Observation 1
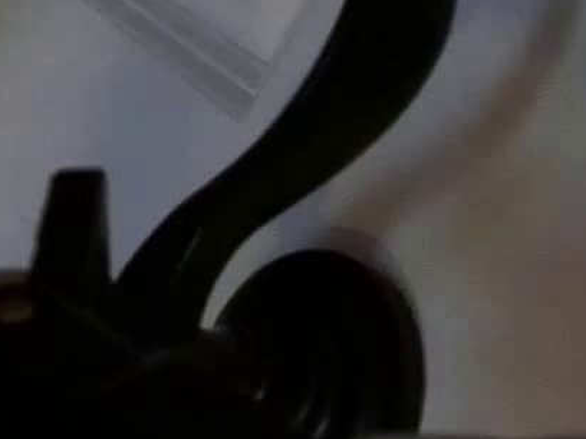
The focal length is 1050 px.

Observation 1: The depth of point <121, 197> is 13.1 inches.
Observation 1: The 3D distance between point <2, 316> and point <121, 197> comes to 8.8 inches.
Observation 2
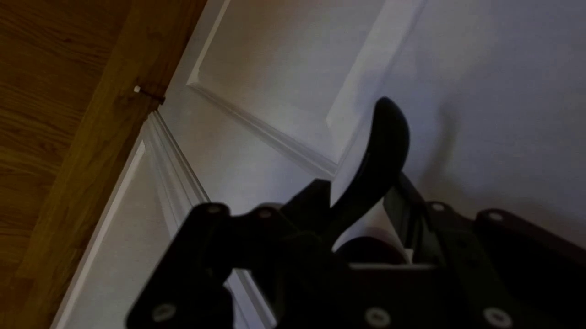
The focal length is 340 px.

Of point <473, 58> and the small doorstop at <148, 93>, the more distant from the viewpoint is the small doorstop at <148, 93>.
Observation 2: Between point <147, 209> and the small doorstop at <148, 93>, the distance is 16.8 inches.
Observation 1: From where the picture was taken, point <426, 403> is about 9.0 inches away.
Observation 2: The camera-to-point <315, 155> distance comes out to 11.5 inches.
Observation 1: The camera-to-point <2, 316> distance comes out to 4.4 inches.
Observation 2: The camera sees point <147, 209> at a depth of 25.5 inches.
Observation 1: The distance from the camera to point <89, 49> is 14.9 inches.
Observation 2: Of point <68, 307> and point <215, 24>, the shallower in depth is point <215, 24>.
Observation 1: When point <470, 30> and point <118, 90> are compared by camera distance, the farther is point <118, 90>.
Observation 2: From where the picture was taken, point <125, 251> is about 26.6 inches away.
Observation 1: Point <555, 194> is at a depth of 8.9 inches.
